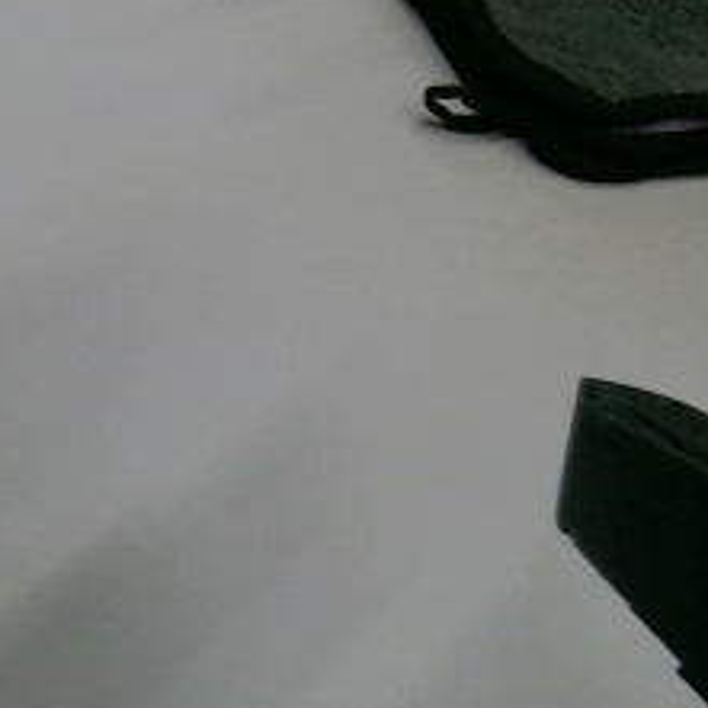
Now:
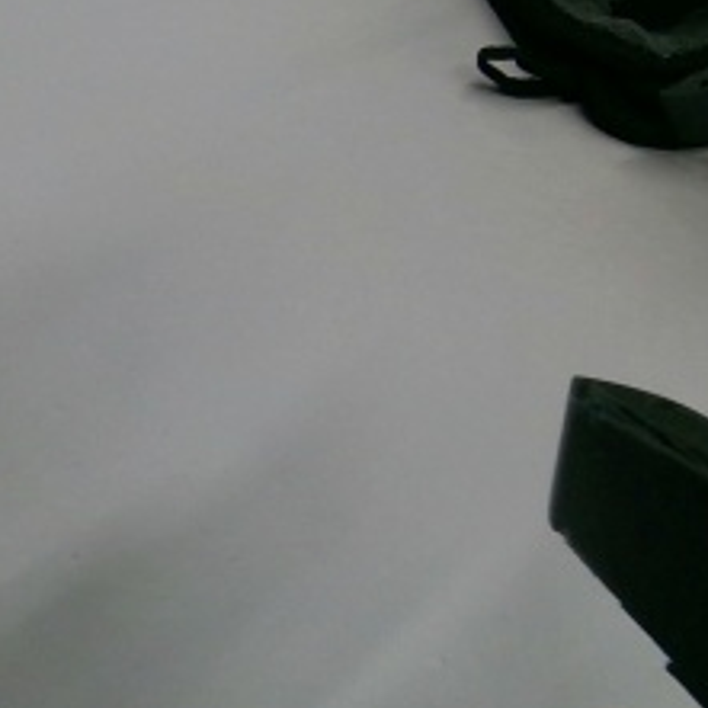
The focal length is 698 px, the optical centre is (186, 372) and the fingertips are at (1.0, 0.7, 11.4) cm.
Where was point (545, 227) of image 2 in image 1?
[494, 257]
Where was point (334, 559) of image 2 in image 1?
[318, 568]
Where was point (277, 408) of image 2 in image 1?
[252, 422]
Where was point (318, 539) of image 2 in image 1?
[301, 549]
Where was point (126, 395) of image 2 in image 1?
[105, 406]
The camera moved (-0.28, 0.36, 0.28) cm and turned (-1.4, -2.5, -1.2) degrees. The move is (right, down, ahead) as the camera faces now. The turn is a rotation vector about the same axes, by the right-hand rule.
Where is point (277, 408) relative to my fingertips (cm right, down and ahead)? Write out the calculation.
In image 1: (252, 422)
Lens distortion: small
Corrected for the turn = (252, 422) rotated by (1.4, 2.5, 1.2) degrees = (282, 407)
Disparity in x = 282 - 277 = 5 px, too small to triangulate
Depth by eye: about 16.0 cm
Right of the camera = (x - centre x) * depth / focal length = (277 - 186) * 16.0 / 698 = 2.1 cm
Down from the camera = (y - centre y) * depth / focal length = (408 - 372) * 16.0 / 698 = 0.8 cm
Offset = (right, down, depth) - fingertips = (2.1, 0.8, 16.0) - (1.0, 0.7, 11.4) = (1.1, 0.1, 4.6) cm
Is that point where the fingertips would close? no
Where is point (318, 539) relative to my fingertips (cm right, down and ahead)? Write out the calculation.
In image 1: (301, 549)
Lens distortion: too large to triangulate
Depth by eye: about 14.2 cm
Right of the camera = (x - centre x) * depth / focal length = (318 - 186) * 14.2 / 698 = 2.7 cm
Down from the camera = (y - centre y) * depth / focal length = (539 - 372) * 14.2 / 698 = 3.4 cm
Offset = (right, down, depth) - fingertips = (2.7, 3.4, 14.2) - (1.0, 0.7, 11.4) = (1.7, 2.7, 2.8) cm
Is that point where the fingertips would close? no
